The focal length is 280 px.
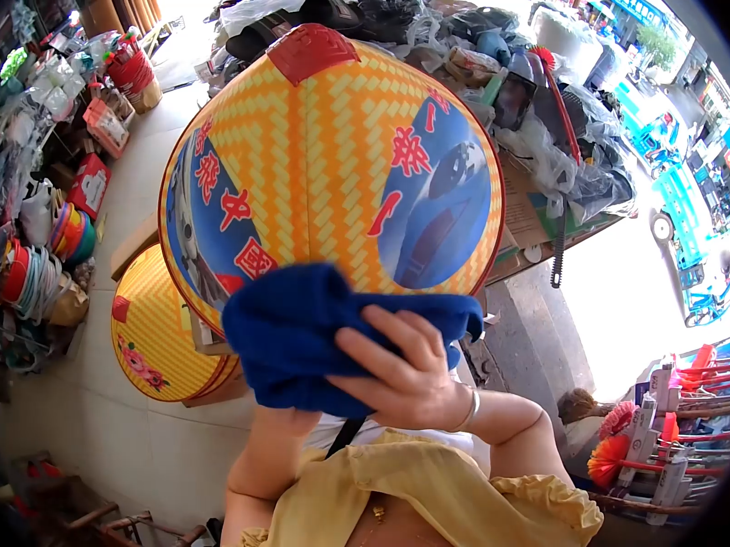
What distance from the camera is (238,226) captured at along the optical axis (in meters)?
0.19

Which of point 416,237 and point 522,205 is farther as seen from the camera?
point 522,205

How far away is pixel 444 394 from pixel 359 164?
0.20 metres

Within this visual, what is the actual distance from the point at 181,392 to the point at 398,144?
646 millimetres

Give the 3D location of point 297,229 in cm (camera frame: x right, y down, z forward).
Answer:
(-4.5, -3.0, 18.4)

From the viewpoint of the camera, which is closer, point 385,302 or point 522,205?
point 385,302

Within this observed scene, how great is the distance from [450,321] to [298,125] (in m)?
0.20

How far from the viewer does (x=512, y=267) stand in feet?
1.40

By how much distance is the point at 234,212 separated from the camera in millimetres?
185

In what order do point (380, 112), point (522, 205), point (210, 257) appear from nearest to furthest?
point (380, 112)
point (210, 257)
point (522, 205)

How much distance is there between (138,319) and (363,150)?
547mm

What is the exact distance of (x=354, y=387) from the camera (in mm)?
201

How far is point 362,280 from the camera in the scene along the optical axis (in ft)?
0.69

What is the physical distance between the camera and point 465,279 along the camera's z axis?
10.06 inches

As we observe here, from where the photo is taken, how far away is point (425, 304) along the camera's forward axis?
0.23m

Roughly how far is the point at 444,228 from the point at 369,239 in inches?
2.73

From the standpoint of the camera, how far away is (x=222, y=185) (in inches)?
7.14

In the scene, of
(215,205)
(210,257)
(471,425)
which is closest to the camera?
(215,205)

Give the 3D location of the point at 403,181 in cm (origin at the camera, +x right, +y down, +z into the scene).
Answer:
(2.8, -6.4, 18.9)

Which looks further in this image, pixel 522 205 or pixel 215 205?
pixel 522 205

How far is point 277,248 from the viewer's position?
0.630 ft

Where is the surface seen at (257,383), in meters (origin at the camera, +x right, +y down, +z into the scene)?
(-0.083, 0.088, 0.197)

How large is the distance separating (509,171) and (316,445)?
63.9 cm
